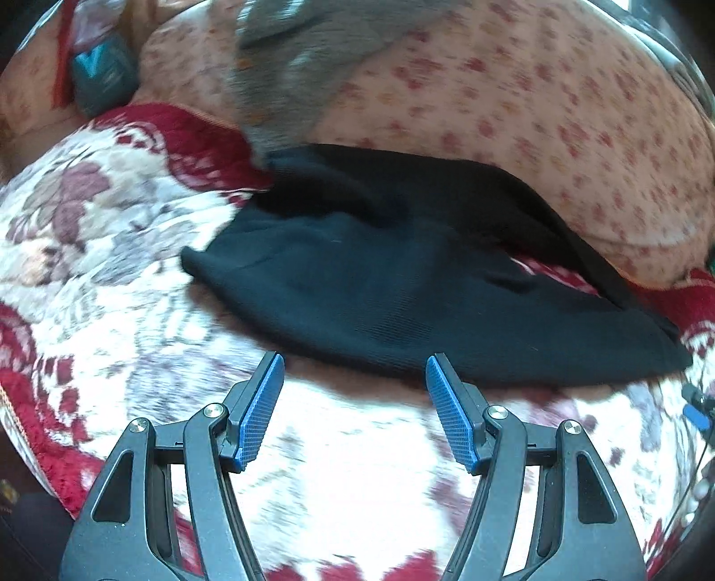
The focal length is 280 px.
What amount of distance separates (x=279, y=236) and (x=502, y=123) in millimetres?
336

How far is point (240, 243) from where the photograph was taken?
0.206 m

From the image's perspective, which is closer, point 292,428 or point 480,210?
point 292,428

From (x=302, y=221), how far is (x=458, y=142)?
0.245 metres

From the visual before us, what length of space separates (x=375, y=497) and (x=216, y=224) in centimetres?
28.2

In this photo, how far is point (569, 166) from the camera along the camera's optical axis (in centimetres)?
28.0

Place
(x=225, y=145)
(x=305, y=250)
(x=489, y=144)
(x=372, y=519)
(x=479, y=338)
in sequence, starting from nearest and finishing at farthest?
(x=372, y=519), (x=479, y=338), (x=305, y=250), (x=489, y=144), (x=225, y=145)

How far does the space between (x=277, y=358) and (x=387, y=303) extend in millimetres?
86

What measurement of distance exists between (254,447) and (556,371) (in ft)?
0.626

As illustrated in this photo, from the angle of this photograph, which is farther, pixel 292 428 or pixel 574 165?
pixel 574 165

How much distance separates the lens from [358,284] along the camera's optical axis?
18.4 cm

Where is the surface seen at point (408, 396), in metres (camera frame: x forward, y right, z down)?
(0.146, 0.031, 0.059)

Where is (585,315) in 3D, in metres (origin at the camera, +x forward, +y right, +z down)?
(0.194, 0.223, 0.022)

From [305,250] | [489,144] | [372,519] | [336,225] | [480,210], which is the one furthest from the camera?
[489,144]

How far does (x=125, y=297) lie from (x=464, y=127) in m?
0.433

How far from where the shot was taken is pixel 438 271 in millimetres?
197

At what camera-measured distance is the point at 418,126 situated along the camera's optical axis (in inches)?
12.39

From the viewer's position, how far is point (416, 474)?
11.6 centimetres

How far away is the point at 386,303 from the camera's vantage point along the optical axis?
17.3 centimetres

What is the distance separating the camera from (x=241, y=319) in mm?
161

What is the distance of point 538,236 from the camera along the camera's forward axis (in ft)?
0.923

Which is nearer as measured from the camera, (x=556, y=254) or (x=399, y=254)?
(x=399, y=254)

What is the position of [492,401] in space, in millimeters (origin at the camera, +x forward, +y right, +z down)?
(144, 85, 66)
